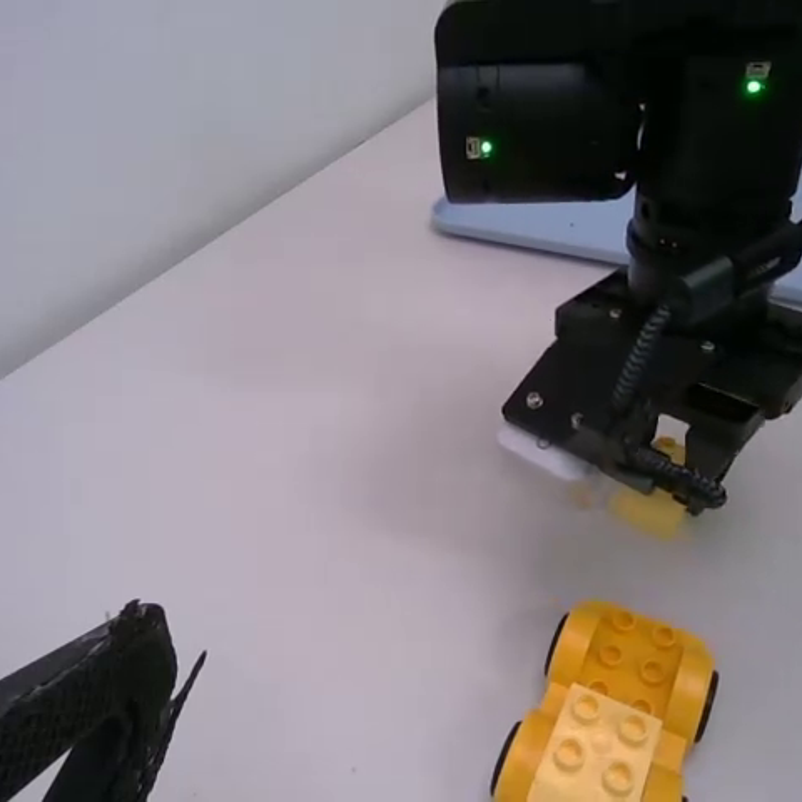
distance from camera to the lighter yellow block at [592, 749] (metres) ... 0.205
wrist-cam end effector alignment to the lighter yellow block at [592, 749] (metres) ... 0.033 right, then 0.114 down
